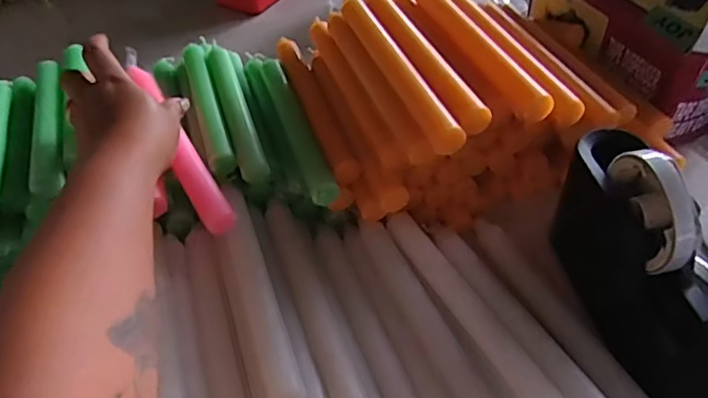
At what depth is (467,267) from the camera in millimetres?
426

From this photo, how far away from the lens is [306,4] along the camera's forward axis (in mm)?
797

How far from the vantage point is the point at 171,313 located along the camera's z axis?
40.6cm

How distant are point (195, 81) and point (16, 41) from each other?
42.2cm

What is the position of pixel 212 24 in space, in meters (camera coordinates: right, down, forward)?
(-0.206, -0.254, 0.840)

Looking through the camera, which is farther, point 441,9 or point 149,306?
point 441,9

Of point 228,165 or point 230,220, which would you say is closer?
point 230,220

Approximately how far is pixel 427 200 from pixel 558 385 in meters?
0.19

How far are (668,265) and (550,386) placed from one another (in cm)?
10.6

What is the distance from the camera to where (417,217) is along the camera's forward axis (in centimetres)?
49.2

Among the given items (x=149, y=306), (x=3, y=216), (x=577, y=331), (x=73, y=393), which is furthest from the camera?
(x=3, y=216)

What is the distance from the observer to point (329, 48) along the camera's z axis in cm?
53.5

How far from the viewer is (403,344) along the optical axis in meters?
0.40

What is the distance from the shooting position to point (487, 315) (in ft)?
1.31

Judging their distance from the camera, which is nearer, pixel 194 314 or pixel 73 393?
pixel 73 393

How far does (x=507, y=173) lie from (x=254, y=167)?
218 mm

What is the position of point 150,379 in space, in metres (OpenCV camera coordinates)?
(-0.096, 0.085, 0.276)

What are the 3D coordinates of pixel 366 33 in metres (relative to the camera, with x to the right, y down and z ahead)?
(0.010, -0.140, 0.479)

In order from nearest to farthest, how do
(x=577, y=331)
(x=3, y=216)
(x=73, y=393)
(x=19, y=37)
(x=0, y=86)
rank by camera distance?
(x=73, y=393), (x=577, y=331), (x=3, y=216), (x=0, y=86), (x=19, y=37)

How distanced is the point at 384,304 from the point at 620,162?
19.4 cm

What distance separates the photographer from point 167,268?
1.419ft

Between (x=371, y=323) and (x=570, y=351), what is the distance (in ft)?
0.46

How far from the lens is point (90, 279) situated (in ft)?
0.92
